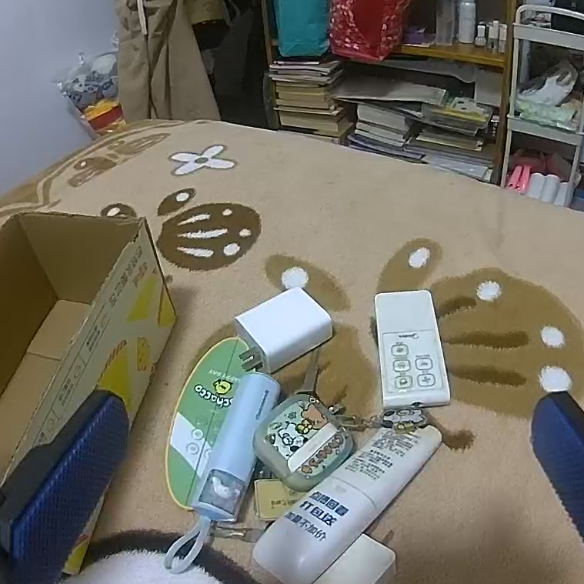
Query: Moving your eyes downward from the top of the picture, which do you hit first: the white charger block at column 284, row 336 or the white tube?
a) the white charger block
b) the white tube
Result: a
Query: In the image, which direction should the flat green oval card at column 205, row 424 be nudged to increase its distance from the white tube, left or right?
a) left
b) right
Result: a
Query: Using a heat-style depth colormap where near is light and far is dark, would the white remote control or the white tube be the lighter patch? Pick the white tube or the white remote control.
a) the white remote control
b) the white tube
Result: b
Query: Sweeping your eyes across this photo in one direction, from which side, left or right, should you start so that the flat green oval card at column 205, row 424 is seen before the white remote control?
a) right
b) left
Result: b
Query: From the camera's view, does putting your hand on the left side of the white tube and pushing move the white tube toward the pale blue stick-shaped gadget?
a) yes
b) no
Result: b
